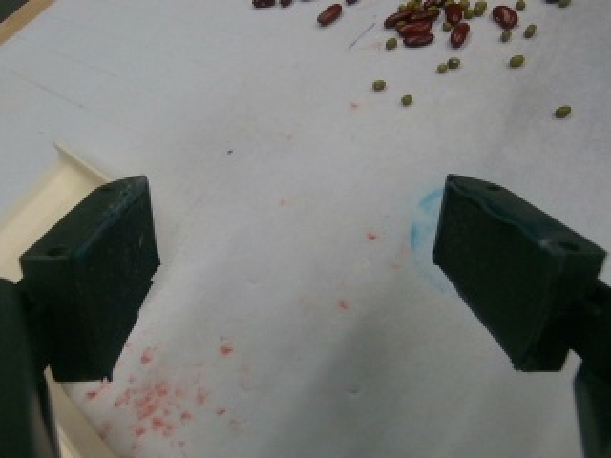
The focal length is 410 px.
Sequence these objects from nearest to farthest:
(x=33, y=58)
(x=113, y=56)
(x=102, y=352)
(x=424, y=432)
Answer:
(x=102, y=352) → (x=424, y=432) → (x=113, y=56) → (x=33, y=58)

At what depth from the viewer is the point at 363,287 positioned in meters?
0.151

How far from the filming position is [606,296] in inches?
2.98

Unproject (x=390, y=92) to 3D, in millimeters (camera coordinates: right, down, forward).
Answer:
(40, -64, 197)

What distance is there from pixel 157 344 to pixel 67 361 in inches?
3.32

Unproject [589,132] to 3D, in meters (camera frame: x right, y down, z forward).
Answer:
(0.107, -0.037, 0.165)

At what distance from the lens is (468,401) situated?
12.6 cm

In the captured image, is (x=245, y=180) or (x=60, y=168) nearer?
(x=245, y=180)

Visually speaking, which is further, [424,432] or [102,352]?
[424,432]

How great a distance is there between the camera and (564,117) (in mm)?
170

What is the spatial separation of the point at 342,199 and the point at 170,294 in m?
0.080

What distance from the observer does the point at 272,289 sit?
0.517 feet

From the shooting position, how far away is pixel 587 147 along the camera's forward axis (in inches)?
6.35

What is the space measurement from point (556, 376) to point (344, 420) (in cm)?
6.3

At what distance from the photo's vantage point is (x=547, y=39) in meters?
0.194

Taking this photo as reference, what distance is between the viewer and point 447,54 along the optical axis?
20.2 centimetres

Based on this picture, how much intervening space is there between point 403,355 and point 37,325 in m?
0.106

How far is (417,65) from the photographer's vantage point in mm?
203

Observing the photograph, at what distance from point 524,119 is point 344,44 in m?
0.099

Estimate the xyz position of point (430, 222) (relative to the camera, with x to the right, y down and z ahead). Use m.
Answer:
(0.046, -0.003, 0.159)

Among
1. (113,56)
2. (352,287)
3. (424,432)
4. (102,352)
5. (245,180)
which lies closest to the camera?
(102,352)

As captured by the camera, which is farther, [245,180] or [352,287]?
[245,180]

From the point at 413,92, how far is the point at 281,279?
0.107m
